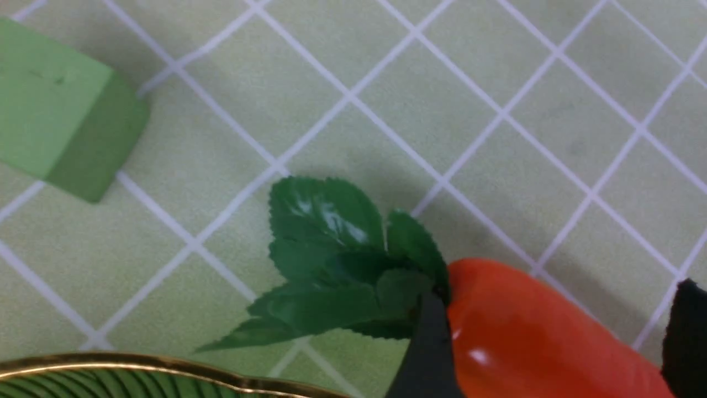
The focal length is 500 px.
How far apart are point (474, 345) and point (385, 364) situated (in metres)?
0.041

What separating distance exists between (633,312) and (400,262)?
0.103m

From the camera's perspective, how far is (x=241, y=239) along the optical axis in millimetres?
171

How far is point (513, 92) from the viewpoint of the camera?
8.22 inches

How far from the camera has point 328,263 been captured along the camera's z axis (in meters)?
0.154

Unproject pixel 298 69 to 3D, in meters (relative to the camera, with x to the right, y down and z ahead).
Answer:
(-0.025, -0.053, 0.193)

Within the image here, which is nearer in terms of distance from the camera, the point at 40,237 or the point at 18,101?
the point at 18,101

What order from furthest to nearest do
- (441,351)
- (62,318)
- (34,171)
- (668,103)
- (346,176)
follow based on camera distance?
1. (668,103)
2. (346,176)
3. (62,318)
4. (34,171)
5. (441,351)

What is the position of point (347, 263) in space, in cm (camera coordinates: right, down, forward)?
(-0.5, 1.7, 15.4)

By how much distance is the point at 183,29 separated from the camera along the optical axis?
187 millimetres

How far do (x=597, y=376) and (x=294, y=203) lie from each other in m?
0.103

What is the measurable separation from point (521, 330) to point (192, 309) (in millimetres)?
102

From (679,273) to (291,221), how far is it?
156mm

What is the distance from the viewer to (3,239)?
0.516ft

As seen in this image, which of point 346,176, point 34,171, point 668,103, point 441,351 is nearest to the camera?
point 441,351

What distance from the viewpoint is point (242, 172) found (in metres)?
0.178

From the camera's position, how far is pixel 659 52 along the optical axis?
0.746ft

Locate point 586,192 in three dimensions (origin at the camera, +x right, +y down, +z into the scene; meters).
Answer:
(0.090, -0.006, 0.203)

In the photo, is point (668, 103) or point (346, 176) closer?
point (346, 176)

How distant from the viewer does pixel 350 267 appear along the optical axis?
0.503 ft

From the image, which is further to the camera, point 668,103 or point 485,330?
point 668,103

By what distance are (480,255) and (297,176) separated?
74mm

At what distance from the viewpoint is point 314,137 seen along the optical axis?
186mm
